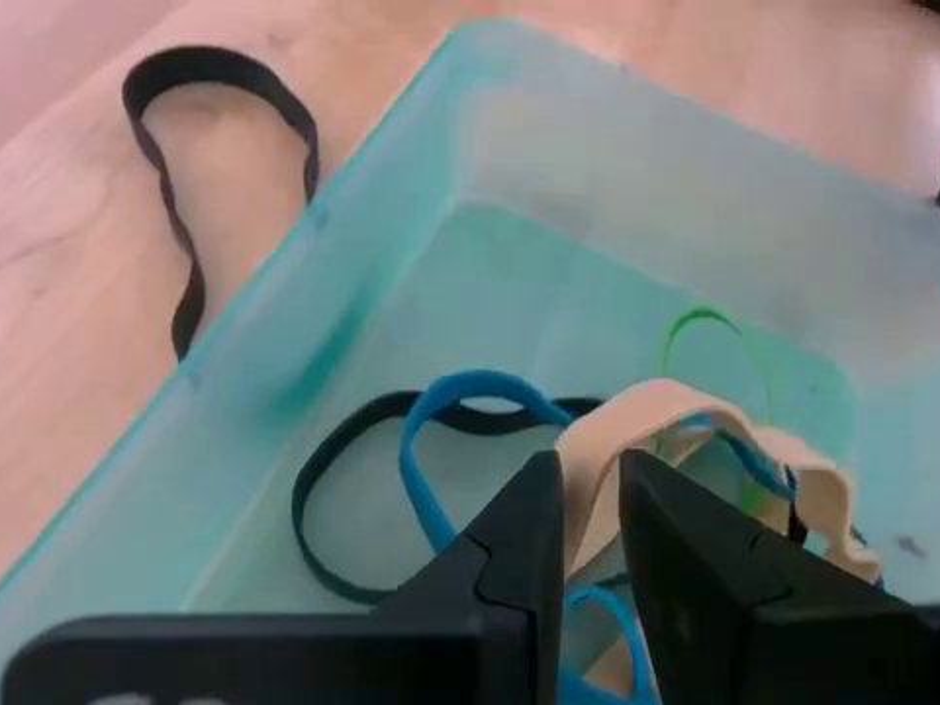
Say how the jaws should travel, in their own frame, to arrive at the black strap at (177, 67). 140 mm left, 78 mm up and 157 mm forward.
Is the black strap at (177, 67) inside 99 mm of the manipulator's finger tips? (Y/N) N.
